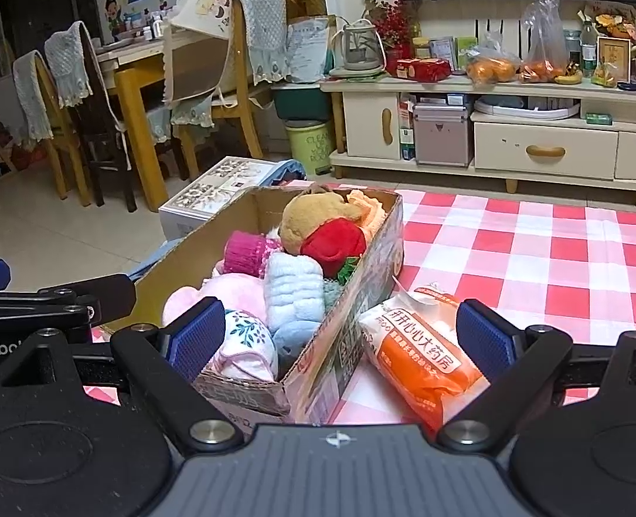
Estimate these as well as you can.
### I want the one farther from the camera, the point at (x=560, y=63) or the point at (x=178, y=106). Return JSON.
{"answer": "point at (x=178, y=106)"}

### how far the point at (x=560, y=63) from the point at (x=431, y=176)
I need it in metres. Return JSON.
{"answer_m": 0.65}

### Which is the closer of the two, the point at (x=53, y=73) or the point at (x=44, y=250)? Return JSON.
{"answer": "point at (x=53, y=73)"}

